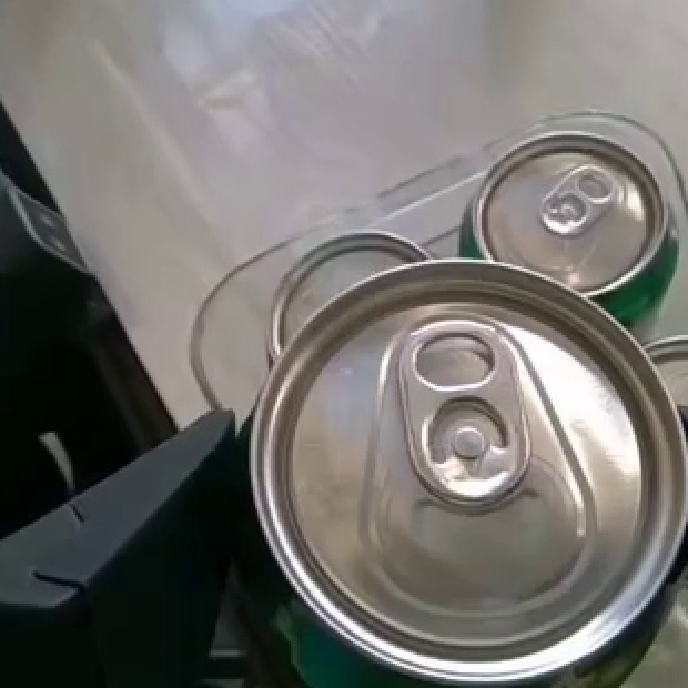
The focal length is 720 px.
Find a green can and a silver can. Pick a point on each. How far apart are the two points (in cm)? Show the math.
Green can: pixel (569, 218), depth ≈ 20.9 cm
Silver can: pixel (471, 469), depth ≈ 8.8 cm
Offset in the image plane ≈ 6.4 cm
Depth offset = 20.9 − 8.8 = 12.1 cm
Straight-line distance = √(offset in the image plane² + depth offset²) = √(6.4² + 12.1²) = 13.7 cm
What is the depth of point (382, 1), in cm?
42.2
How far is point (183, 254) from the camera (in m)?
0.385
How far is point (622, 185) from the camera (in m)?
0.209
